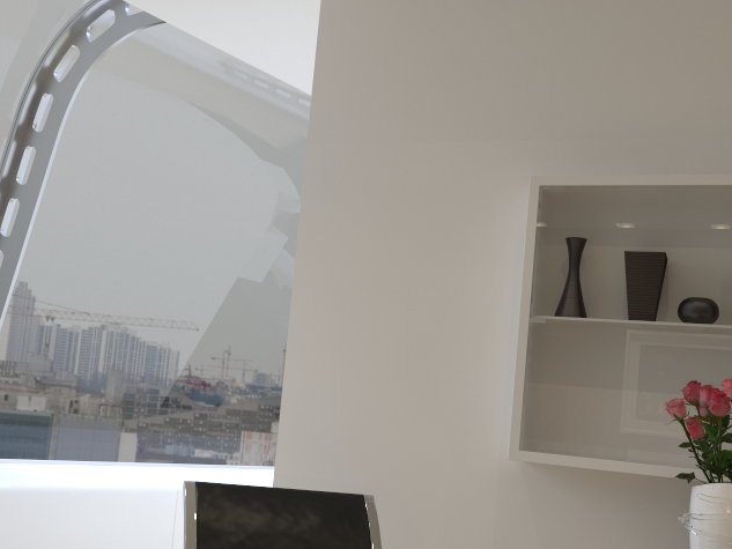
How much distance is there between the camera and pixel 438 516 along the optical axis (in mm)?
3496

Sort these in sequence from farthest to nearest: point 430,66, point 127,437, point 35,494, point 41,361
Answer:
point 127,437, point 41,361, point 35,494, point 430,66

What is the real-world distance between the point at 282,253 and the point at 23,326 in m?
2.21

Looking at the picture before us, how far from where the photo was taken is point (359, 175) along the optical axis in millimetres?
3804

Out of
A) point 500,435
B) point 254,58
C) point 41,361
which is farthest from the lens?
point 41,361

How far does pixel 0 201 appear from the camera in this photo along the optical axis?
549cm

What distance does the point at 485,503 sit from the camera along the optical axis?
11.3 feet

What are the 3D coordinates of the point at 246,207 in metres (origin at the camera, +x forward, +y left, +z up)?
(7.09, 0.83, 0.46)

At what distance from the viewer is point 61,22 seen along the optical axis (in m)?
5.31

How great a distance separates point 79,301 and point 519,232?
345cm

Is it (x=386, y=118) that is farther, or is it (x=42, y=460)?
(x=42, y=460)

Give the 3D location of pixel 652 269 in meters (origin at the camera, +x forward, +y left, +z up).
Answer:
(3.23, -0.88, 0.01)

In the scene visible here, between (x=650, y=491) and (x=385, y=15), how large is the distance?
6.34 feet

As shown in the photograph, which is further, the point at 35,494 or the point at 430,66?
the point at 35,494

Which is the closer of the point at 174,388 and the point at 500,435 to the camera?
the point at 500,435

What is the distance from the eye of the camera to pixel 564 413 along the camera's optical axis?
10.6ft

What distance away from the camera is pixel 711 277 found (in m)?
3.16

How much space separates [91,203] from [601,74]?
3.47 metres

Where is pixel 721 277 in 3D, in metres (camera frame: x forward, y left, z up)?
(3.15, -1.06, -0.01)

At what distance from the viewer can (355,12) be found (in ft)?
12.9

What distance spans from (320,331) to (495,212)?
76 cm

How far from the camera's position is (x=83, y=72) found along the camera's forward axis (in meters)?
5.29

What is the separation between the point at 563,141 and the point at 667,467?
1.14 m
